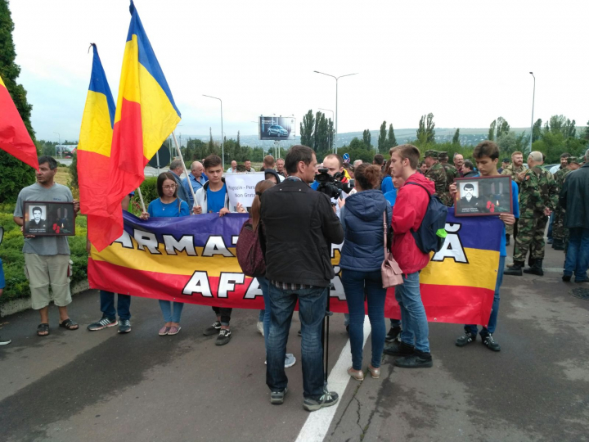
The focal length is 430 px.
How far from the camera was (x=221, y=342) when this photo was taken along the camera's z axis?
4.76 metres

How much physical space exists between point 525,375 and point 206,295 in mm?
3326

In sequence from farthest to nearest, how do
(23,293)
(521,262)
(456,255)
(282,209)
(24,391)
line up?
(521,262)
(23,293)
(456,255)
(24,391)
(282,209)

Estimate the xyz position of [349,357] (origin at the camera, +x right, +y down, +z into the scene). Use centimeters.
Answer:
(56, 139, 441)

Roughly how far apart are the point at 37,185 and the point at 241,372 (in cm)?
328

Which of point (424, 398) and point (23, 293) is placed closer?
point (424, 398)

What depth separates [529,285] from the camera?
6953 millimetres

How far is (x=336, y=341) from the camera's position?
4.80 metres

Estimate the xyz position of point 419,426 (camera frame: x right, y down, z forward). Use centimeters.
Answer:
(92, 152, 320)

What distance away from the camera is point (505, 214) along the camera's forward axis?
4289 millimetres

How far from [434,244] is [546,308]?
303cm

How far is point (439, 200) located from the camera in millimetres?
3955

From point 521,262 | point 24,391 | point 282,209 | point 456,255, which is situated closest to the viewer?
point 282,209

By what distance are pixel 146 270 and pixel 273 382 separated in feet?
7.93

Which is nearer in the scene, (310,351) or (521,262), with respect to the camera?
(310,351)

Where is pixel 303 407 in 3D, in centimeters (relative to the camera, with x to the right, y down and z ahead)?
(7, 149, 345)

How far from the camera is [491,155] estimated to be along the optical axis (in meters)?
4.37

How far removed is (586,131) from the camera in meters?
37.2

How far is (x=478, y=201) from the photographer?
439 centimetres

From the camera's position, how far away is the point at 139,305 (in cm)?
620

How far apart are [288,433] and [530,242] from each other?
6.28m

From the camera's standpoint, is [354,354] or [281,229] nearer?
[281,229]

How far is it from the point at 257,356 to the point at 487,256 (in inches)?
101
